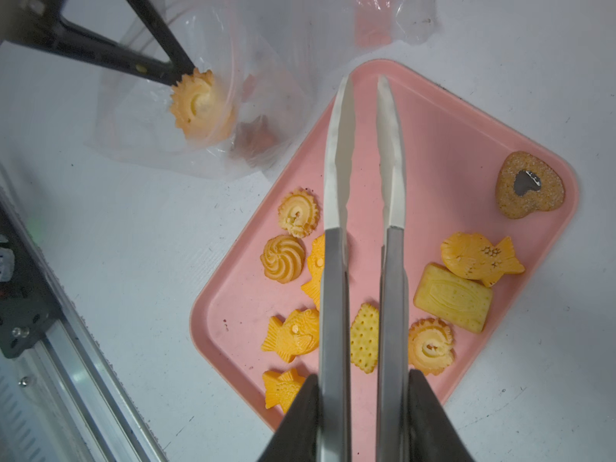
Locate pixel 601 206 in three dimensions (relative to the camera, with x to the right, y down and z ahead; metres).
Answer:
(0.243, -0.020, 0.184)

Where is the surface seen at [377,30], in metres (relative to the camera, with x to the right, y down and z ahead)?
(0.075, -0.198, 0.273)

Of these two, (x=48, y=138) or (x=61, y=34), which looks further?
(x=48, y=138)

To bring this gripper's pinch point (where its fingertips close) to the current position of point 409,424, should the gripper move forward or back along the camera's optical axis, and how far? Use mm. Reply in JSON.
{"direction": "back", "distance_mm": 24}

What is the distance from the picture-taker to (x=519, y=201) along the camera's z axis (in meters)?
0.192

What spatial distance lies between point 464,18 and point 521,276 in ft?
0.803

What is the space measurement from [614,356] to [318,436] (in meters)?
0.253

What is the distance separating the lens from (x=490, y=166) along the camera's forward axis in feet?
0.696

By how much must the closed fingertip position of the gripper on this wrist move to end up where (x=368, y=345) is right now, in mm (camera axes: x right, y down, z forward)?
(34, 35, 117)

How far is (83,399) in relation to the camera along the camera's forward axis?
298 millimetres

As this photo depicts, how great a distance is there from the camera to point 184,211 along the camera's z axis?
0.986ft

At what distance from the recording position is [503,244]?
0.190 metres

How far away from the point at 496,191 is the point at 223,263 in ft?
0.847

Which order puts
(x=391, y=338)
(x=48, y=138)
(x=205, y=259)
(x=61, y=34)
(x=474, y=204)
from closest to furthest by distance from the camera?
(x=391, y=338)
(x=61, y=34)
(x=474, y=204)
(x=205, y=259)
(x=48, y=138)

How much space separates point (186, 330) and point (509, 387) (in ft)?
0.963

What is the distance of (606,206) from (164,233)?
16.42 inches

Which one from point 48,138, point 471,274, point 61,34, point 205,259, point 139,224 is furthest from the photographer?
point 48,138

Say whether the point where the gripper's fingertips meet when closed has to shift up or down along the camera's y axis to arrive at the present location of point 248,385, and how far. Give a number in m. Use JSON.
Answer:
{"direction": "down", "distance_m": 0.079}

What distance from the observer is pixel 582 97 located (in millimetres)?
205

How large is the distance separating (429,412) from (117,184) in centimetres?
38.3

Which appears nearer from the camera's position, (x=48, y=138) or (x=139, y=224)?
(x=139, y=224)

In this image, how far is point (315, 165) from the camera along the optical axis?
262mm

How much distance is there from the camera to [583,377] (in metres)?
0.168

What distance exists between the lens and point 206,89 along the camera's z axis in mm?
183

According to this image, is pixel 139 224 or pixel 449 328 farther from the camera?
pixel 139 224

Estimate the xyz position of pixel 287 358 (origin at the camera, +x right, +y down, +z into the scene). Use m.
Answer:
(-0.016, 0.104, 0.226)

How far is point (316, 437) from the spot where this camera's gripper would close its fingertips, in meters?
0.029
